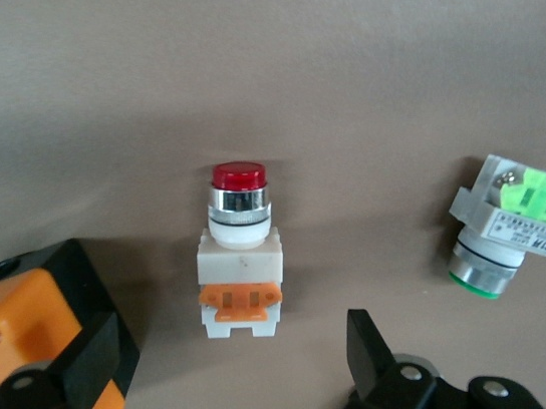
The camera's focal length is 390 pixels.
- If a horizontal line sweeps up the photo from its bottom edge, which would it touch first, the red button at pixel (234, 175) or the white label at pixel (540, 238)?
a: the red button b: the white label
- b: the white label
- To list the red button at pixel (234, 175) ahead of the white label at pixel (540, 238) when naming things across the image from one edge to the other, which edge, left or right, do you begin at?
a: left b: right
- a: left
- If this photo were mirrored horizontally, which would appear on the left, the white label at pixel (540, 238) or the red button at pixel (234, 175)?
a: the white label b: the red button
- a: the white label
